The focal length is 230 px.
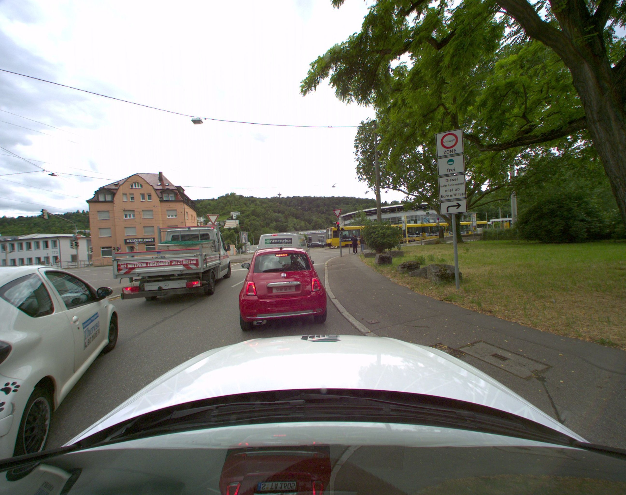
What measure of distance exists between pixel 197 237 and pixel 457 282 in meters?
8.79

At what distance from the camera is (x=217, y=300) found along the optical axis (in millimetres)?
6702

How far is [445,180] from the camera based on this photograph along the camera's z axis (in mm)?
5884

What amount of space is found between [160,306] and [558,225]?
26056 mm

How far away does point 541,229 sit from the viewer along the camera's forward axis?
63.3 feet

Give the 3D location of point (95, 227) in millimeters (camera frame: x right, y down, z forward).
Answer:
(-40665, -3404, 42973)

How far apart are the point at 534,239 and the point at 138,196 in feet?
196

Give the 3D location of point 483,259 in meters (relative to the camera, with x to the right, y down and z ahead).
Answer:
(7.49, 0.62, 10.57)

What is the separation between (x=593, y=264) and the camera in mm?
7503

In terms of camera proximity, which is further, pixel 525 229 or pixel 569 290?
pixel 525 229

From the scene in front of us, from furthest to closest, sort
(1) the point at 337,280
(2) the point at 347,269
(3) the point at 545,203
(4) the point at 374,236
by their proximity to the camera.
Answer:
(3) the point at 545,203
(4) the point at 374,236
(2) the point at 347,269
(1) the point at 337,280

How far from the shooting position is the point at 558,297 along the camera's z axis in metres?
4.59

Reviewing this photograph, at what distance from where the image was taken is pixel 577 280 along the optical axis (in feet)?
18.8

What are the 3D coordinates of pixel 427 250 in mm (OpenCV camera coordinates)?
(8717, 308, 18508)

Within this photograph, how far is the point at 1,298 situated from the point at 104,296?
1.83 meters

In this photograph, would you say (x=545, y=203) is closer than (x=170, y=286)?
No

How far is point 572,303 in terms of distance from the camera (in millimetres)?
4245

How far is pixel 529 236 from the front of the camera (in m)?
21.3

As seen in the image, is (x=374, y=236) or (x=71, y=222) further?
(x=71, y=222)

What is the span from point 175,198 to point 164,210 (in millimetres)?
3162

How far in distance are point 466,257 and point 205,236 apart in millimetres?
12146

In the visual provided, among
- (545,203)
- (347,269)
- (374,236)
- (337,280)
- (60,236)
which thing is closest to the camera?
(337,280)

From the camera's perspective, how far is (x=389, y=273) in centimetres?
926
